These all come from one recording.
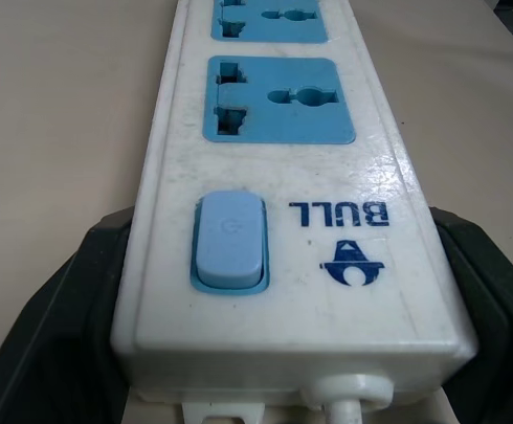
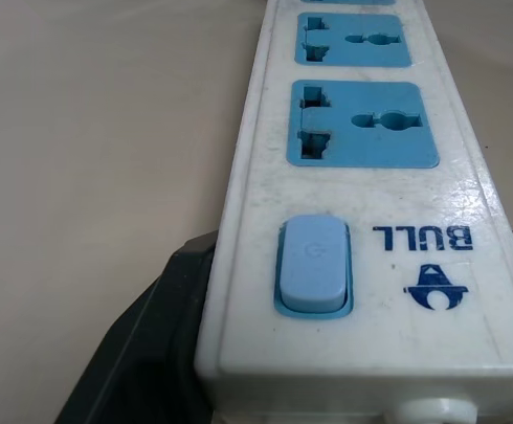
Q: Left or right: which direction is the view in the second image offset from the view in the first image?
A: left
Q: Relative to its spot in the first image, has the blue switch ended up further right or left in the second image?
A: right
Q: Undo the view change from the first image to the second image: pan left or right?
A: right
